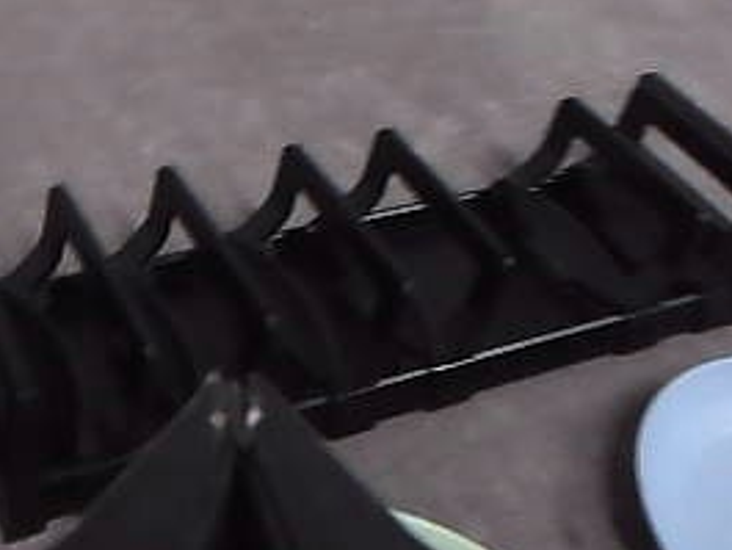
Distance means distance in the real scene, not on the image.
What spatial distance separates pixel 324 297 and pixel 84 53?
0.252 metres

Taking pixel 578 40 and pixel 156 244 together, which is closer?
pixel 156 244

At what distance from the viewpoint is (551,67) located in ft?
2.712

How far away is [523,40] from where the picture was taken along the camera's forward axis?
2.771ft

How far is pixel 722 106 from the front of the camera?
836 millimetres

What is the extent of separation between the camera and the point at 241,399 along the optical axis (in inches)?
4.90

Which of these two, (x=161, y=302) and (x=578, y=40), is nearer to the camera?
(x=161, y=302)

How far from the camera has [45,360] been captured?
50.3cm

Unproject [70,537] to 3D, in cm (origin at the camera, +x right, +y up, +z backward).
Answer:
(-2.2, -2.0, -9.5)

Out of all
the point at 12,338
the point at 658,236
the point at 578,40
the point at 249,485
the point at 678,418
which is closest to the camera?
the point at 249,485

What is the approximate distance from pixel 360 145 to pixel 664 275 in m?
0.184

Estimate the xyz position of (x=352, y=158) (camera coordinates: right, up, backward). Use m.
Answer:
(-0.008, 0.065, -0.701)

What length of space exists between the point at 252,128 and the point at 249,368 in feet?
0.726

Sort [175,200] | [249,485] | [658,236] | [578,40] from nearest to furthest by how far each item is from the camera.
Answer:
[249,485]
[175,200]
[658,236]
[578,40]

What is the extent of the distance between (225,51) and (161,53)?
0.041m

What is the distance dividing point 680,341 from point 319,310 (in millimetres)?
196

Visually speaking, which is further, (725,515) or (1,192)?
(1,192)

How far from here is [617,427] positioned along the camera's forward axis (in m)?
0.591

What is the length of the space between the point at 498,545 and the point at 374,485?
54mm

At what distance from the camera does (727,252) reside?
25.60 inches

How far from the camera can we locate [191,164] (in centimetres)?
66.5

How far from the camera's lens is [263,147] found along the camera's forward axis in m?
0.691

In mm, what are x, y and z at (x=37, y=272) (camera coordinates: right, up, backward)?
(-140, 1, -526)
